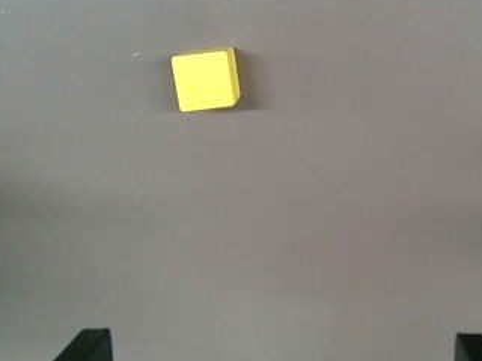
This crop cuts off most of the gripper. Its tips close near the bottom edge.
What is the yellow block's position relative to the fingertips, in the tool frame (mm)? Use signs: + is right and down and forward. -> -94, -73, 365
